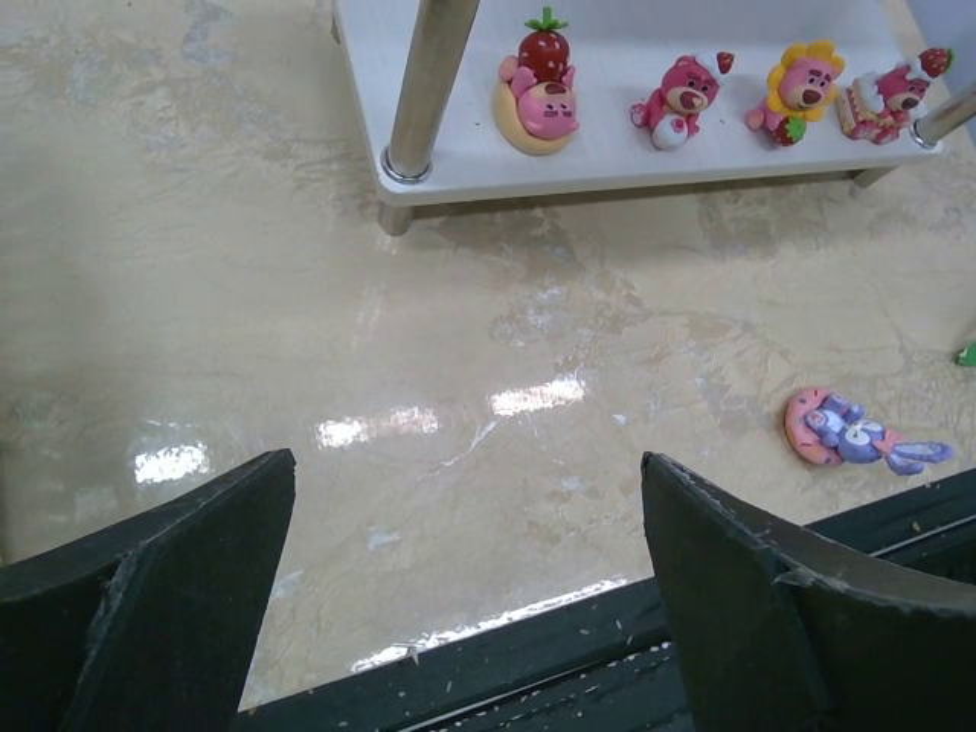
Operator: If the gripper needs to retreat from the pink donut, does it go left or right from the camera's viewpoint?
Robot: Left
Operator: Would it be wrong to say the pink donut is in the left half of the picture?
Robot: Yes
